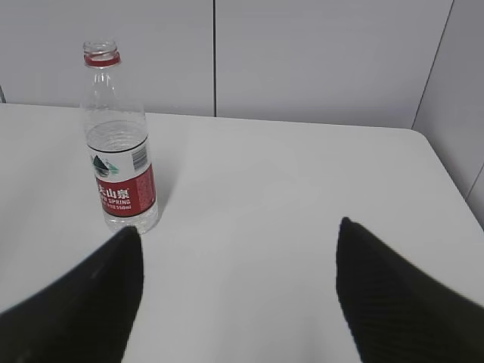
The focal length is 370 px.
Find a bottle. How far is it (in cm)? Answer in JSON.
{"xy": [119, 144], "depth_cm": 37.9}
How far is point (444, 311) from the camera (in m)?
0.072
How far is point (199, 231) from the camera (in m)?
0.462
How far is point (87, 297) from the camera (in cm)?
8.0
